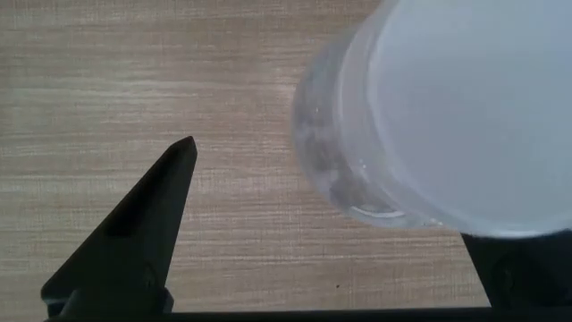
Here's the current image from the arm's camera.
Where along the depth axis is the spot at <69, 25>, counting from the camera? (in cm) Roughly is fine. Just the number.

23

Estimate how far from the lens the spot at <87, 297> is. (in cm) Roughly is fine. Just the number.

6

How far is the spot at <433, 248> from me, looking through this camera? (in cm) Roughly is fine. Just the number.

24

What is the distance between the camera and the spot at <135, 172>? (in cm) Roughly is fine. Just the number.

24

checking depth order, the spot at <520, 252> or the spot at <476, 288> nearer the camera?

spot at <520, 252>

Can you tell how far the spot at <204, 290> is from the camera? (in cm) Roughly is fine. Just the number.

24

